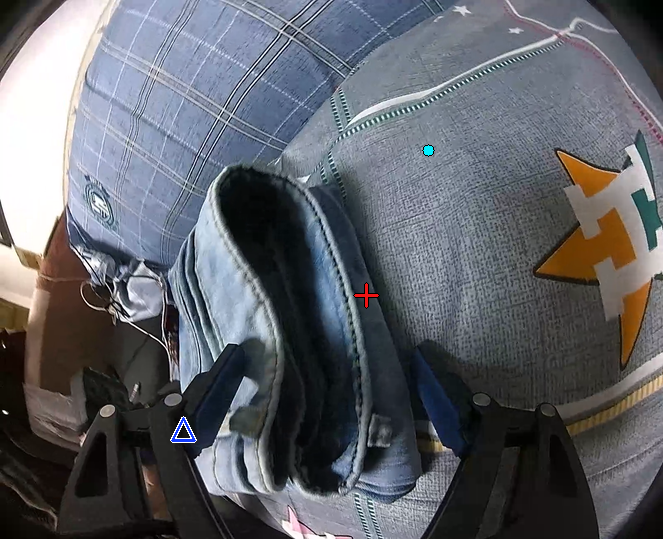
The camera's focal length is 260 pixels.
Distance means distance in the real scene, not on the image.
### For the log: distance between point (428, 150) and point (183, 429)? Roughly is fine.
180 mm

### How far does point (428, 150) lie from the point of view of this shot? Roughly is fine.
132 mm

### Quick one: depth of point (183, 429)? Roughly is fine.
63 mm

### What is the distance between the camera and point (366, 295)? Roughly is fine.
119 mm

